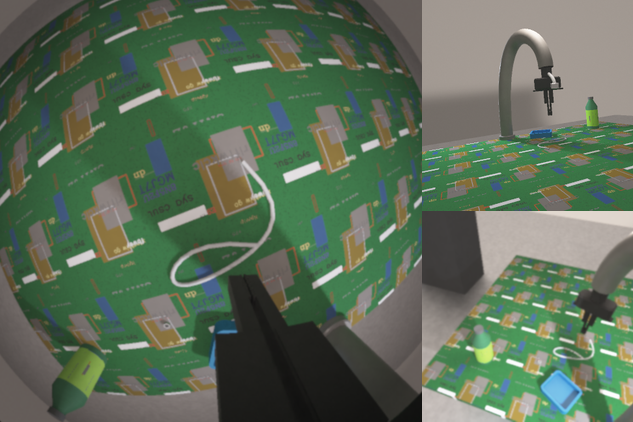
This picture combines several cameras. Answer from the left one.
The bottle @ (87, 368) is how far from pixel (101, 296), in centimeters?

15.8 cm

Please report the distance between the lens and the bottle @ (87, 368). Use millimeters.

191 mm

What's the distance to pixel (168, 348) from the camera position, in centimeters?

25.3 cm

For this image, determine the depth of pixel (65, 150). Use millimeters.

218 mm

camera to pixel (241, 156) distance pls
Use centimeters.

23.2 cm

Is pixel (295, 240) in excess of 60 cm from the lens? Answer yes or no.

no

